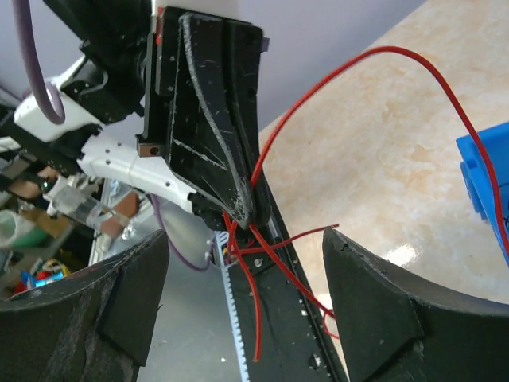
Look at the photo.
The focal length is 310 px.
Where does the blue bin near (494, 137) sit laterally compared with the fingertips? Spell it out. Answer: Twenty-four centimetres to the right
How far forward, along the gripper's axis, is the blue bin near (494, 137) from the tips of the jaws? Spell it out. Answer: Sixteen centimetres
